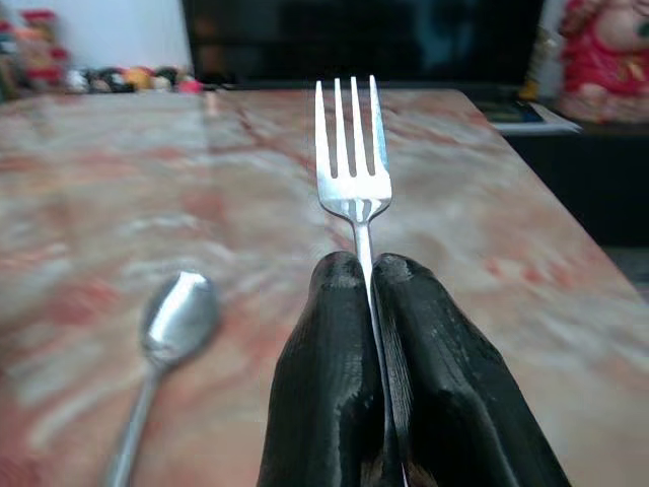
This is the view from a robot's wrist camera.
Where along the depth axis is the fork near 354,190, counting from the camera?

0.128 m.

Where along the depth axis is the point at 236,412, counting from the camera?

0.185 m.

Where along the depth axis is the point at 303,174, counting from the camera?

0.423 m.

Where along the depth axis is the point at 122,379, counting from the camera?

0.203 m.

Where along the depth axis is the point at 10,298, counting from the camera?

0.262 m.

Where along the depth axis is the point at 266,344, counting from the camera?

0.220 m.

